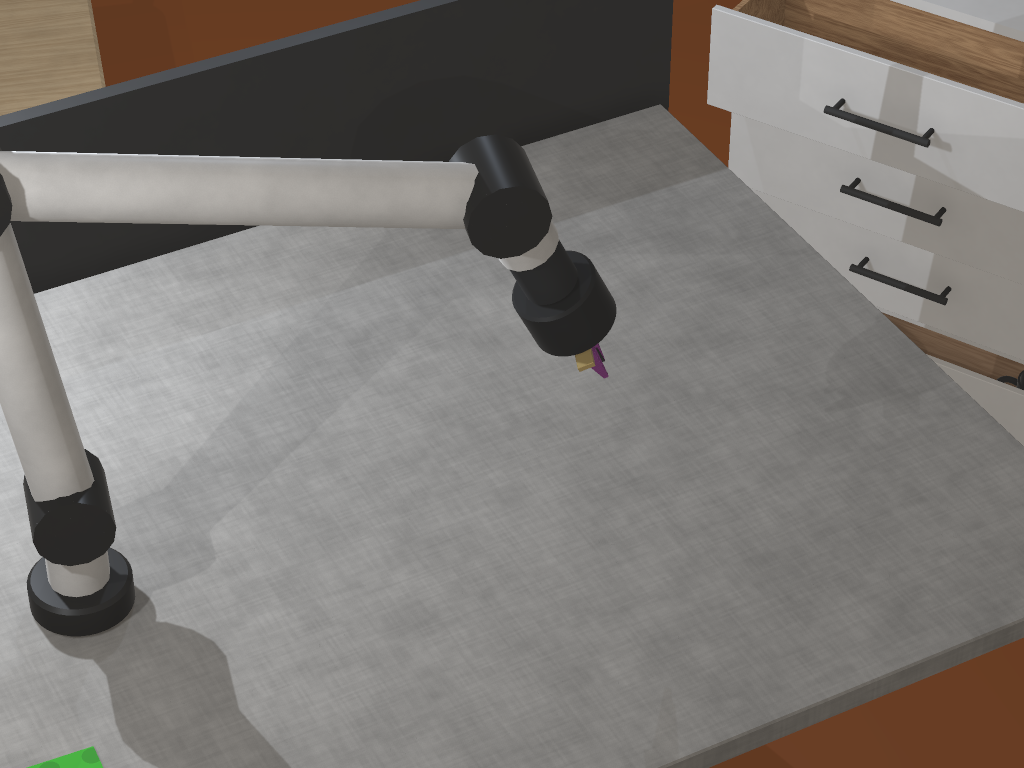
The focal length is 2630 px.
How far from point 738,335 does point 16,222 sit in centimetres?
78.3

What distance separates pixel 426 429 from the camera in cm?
270.4

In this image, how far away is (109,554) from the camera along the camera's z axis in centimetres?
250.7

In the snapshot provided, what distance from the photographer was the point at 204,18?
201.00 inches

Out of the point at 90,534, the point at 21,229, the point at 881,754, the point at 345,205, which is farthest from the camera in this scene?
the point at 881,754

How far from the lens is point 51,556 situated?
240.7 cm

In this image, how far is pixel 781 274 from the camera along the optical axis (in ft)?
9.547

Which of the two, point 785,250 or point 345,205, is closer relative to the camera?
point 345,205

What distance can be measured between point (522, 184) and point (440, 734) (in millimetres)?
506

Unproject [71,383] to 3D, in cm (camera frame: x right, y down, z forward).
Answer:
(-46.2, -0.1, 276.3)

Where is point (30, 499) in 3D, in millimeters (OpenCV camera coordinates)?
(-441, 106, 2410)

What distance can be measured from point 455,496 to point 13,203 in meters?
0.630

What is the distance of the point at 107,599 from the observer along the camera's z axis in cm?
245.9

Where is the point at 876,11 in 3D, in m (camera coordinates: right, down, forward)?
(0.499, -0.510, 3.607)

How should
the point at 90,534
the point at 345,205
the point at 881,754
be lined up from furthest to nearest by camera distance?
the point at 881,754, the point at 90,534, the point at 345,205

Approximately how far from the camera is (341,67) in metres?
2.912

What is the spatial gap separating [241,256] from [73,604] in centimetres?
60.5

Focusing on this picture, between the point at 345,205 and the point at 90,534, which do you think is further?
the point at 90,534

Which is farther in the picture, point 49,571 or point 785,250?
point 785,250

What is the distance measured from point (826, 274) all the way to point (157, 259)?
743mm

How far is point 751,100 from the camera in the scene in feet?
11.656

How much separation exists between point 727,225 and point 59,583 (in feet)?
3.032

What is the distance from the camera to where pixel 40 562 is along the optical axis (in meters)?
2.499
